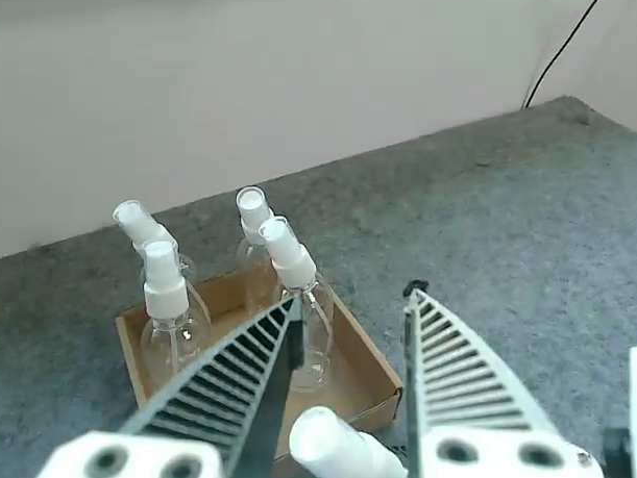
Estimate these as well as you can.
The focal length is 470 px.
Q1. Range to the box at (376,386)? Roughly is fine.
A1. 33 cm

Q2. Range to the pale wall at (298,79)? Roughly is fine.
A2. 50 cm

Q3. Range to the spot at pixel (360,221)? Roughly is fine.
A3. 50 cm

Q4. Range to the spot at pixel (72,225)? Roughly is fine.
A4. 48 cm

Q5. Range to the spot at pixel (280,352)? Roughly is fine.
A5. 11 cm

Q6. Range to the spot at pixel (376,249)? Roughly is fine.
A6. 46 cm

